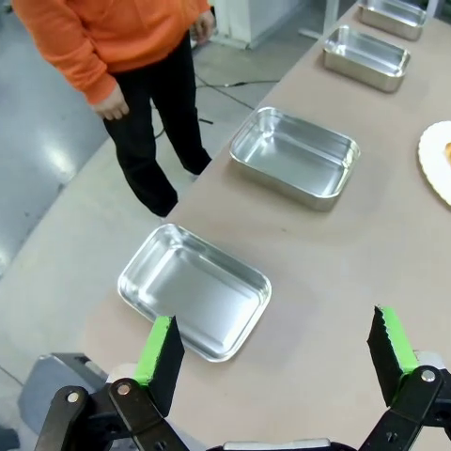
[request] Length of the container @ <303, 160> (longest side), in cm?
[reply] Around 18.8cm.
[request] What depth does the camera see the white plate @ <440, 173> at, in cm?
[reply] Around 53.1cm.
